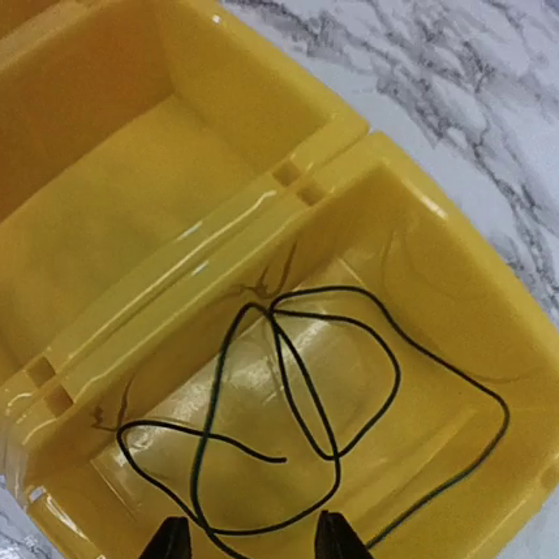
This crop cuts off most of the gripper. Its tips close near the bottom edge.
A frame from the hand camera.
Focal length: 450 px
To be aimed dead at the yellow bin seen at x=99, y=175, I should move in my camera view up.
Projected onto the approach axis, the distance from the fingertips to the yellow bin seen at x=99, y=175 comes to 154 mm.
